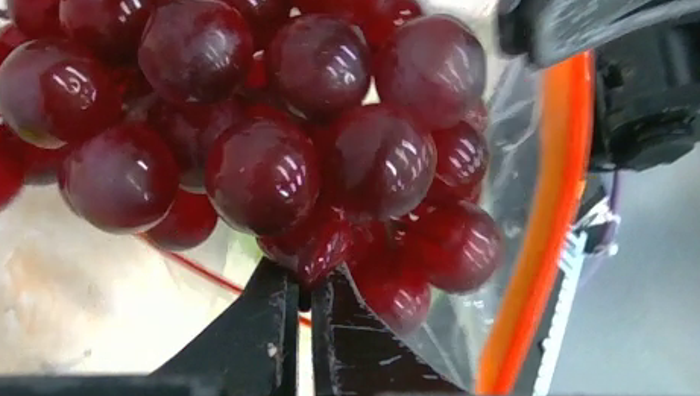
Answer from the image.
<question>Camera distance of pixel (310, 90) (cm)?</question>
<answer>11.4 centimeters</answer>
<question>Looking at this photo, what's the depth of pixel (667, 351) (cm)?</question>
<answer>56.6 centimeters</answer>
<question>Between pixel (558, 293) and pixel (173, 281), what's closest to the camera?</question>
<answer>pixel (173, 281)</answer>
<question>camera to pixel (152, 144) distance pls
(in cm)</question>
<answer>11.5 centimeters</answer>
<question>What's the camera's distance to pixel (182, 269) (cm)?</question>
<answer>32.5 centimeters</answer>
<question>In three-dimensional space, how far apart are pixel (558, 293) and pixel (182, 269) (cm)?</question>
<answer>29.3 centimeters</answer>
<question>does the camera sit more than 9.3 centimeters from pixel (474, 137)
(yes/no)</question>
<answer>yes</answer>
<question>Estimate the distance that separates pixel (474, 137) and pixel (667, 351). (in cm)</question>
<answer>51.1 centimeters</answer>
